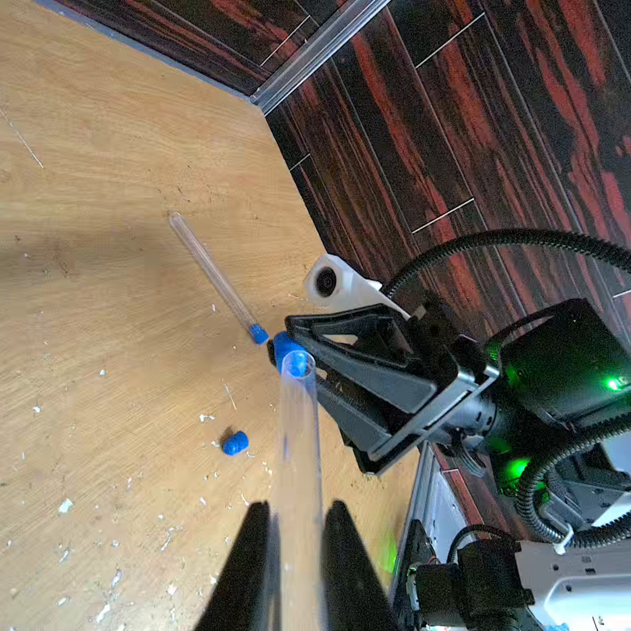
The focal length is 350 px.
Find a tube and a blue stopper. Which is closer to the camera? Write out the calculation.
Tube: at (301, 529), depth ≈ 8.0 cm
Blue stopper: at (234, 445), depth ≈ 31.9 cm
Comparison: 8.0 < 31.9
Closer: tube
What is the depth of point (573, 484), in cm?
23.0
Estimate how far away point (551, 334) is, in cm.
19.0
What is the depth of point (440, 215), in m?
0.625
